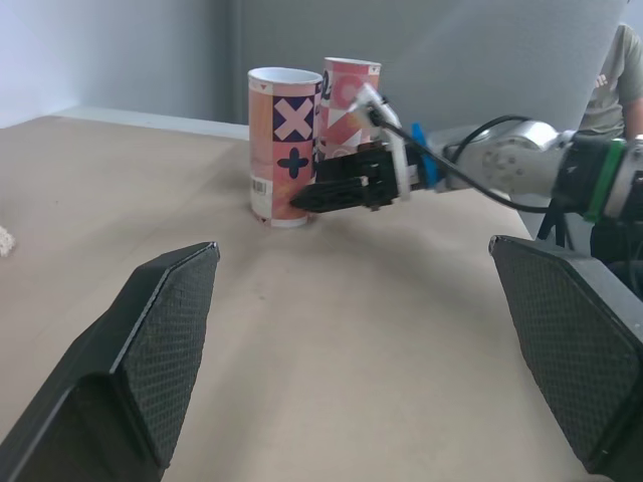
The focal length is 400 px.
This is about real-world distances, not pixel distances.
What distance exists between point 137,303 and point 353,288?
0.955 feet

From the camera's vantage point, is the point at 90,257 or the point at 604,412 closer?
the point at 604,412

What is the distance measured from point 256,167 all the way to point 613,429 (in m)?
0.356

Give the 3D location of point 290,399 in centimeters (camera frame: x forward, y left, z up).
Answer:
(24.2, 1.9, -9.7)

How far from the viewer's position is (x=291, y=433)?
22.1 cm

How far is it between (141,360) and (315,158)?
353 mm

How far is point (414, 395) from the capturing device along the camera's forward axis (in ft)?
0.821

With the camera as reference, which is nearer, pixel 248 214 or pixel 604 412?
pixel 604 412

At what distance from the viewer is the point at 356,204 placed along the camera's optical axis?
0.377 meters

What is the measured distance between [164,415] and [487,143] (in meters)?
0.345

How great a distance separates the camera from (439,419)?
0.772 ft

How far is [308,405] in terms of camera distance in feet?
0.785

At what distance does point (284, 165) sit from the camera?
0.373 meters

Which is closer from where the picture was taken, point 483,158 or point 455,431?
point 455,431

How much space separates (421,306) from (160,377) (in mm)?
291

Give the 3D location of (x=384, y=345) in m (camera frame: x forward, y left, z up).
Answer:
(0.288, -0.045, -0.076)

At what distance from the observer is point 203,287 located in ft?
0.291

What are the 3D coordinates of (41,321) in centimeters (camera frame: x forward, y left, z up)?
(27.3, 19.6, -5.6)

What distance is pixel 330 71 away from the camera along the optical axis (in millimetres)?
450

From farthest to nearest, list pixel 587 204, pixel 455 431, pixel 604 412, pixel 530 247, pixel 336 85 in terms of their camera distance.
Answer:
pixel 336 85 > pixel 587 204 > pixel 455 431 > pixel 530 247 > pixel 604 412

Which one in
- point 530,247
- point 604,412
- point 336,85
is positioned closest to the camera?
point 604,412

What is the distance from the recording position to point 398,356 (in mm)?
280

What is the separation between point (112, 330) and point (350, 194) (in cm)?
32.3
